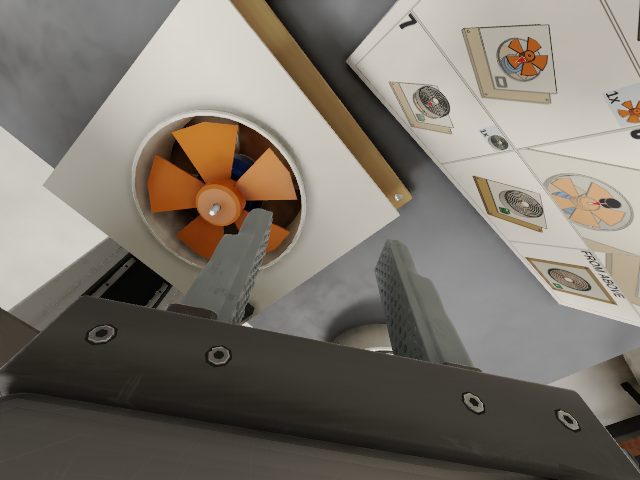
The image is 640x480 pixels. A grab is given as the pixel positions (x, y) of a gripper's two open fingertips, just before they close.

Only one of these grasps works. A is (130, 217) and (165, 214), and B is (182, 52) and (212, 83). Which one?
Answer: A

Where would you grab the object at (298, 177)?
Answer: [[135, 127], [165, 151]]

